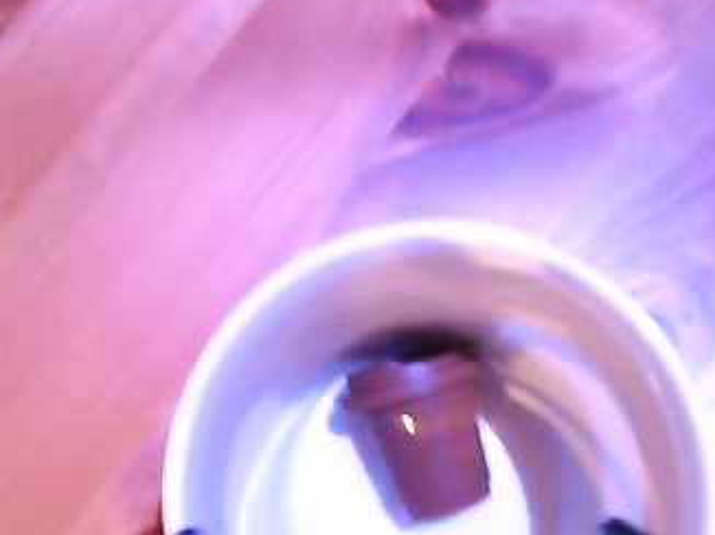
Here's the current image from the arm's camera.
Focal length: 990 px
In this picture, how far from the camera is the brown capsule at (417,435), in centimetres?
19.7
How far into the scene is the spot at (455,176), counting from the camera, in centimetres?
23.9
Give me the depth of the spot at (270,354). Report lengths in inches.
6.6
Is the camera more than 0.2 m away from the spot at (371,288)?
no
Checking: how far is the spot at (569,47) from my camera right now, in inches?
9.7
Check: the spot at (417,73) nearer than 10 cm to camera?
no
